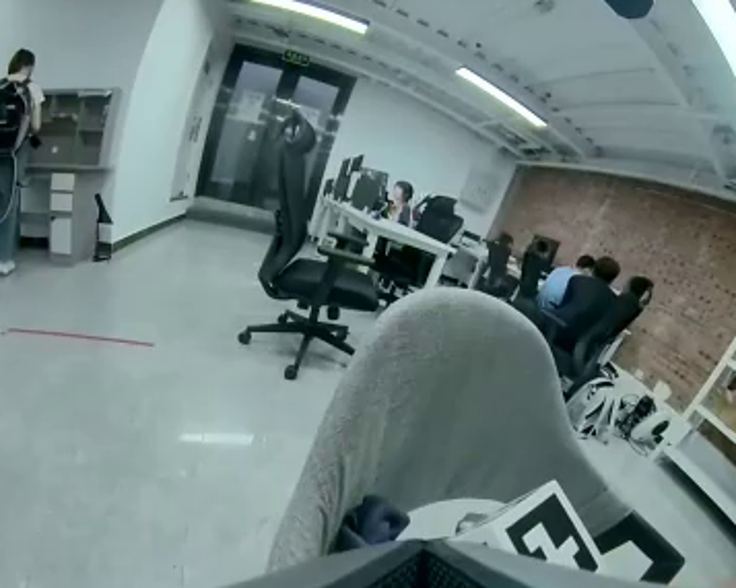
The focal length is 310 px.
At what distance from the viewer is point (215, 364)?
1.364 meters

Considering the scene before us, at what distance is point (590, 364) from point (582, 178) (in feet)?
11.148

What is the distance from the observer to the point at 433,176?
5.123 meters

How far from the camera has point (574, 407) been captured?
181.2cm

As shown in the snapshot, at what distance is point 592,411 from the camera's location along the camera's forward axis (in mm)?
1687

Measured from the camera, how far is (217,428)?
39.54 inches

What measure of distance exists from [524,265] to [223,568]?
9.799ft

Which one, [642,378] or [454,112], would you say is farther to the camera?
[454,112]

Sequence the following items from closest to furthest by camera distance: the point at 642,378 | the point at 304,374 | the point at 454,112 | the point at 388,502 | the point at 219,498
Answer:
the point at 388,502
the point at 219,498
the point at 304,374
the point at 642,378
the point at 454,112

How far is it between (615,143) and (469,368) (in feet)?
15.468

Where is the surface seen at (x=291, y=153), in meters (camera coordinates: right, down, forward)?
(-0.323, -0.595, 1.345)

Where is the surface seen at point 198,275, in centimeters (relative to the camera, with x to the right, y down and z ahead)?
(-129.1, -18.7, 237.7)

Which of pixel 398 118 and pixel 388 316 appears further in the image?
pixel 398 118

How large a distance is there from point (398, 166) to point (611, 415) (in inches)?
178.45

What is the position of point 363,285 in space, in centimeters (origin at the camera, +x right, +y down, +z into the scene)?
(-2.1, -4.2, 158.9)

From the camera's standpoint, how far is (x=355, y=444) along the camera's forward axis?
0.214 metres

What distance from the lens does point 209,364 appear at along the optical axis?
1351mm

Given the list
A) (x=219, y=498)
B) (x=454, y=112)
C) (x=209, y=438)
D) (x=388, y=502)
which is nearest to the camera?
(x=388, y=502)

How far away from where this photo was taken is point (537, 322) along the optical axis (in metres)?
2.056

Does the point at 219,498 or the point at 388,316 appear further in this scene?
the point at 219,498

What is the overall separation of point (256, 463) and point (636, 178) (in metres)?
4.661

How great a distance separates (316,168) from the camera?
4.963 meters

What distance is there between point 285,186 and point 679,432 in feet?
10.972
